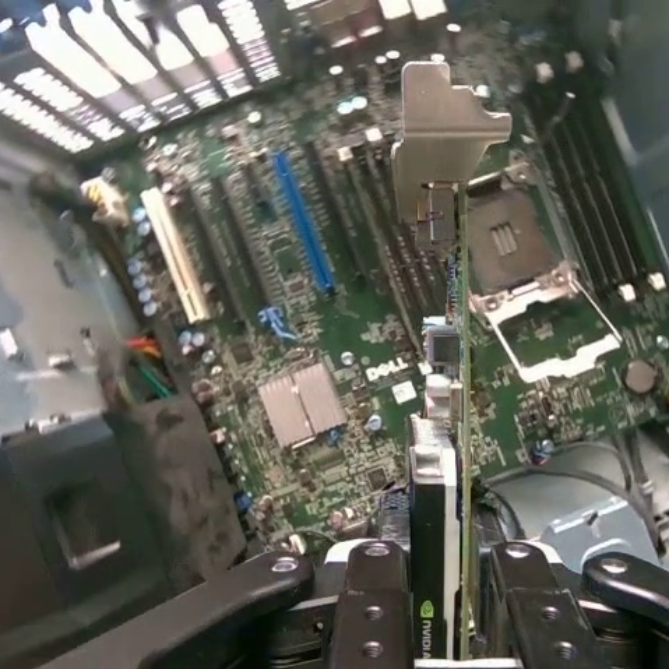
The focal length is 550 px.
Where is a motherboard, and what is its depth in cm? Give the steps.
Location: (280, 273)
Opposite edges: (168, 367), (628, 185)
Span in the image = sqrt((628 - 168)**2 + (367 - 185)**2) = 495 px
Real span ~ 31.0 cm
Distance = focal length * real span / span in the image = 550 * 31.0 / 495 = 34.4 cm
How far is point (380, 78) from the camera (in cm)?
34.8
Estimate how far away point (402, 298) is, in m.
0.349
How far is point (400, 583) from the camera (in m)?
0.094
